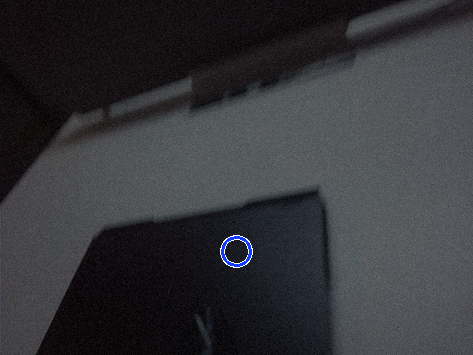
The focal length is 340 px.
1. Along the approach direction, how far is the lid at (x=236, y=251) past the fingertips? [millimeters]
228
